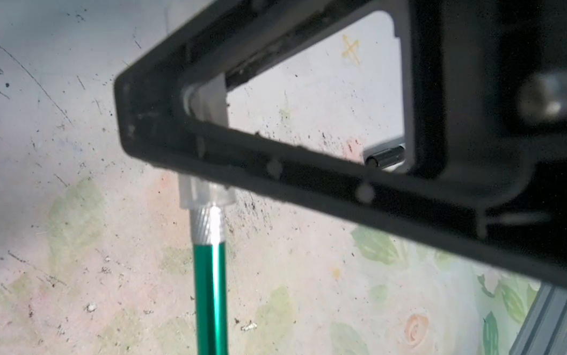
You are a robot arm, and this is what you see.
How far is point (2, 28) from where the picture was taken? Round it. Answer in a sentence. The distance between the camera and point (2, 28) comes out to 16 cm.
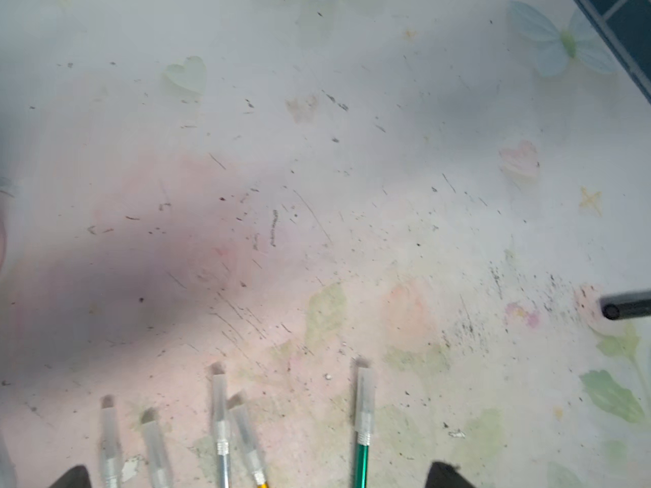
How far is the protective caps at pixel (109, 440) from where the picture was taken? Round it. Answer in a sentence. The distance between the camera and the protective caps at pixel (109, 440) comes out to 19 cm.
